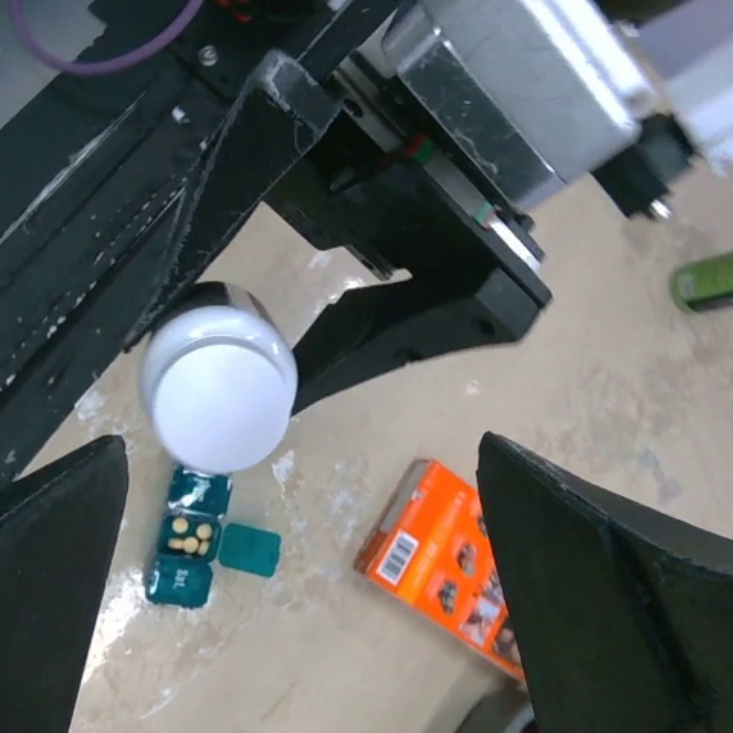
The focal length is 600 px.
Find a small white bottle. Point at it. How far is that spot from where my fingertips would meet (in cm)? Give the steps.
Where the fingertips would meet: pixel (301, 448), depth ~ 14.9 cm
Small white bottle: pixel (219, 381), depth ~ 16.6 cm
Forward = object depth - fingertip depth = 16.6 - 14.9 = 1.7 cm
Right of the fingertips ~ -2.3 cm
Down from the fingertips ~ -1.6 cm
Distance = sqrt(forward**2 + right**2 + down**2) = sqrt(1.7**2 + (-2.3)**2 + (-1.6)**2) = 3.3 cm
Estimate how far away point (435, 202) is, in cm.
15.9
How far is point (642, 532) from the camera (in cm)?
8.4
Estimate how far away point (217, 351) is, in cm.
16.5
